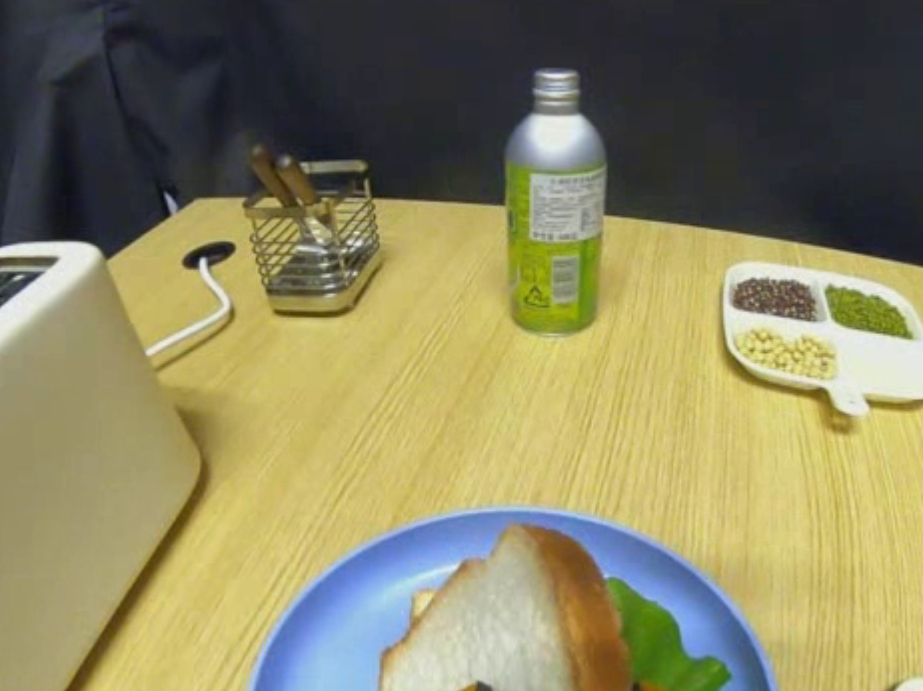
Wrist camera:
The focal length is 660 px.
Cropping slivers off the image's lower edge, which object is lost sooner, the bottle seen at <554, 206> or the leafy greens? Answer: the leafy greens
With y pointing up, when moving the mouse from the bottle seen at <554, 206> to the leafy greens, is the vertical offset positive or negative? Answer: negative
Sliding the leafy greens straight sideways out of the frame, which way is the shorter trip, right or left? Answer: right
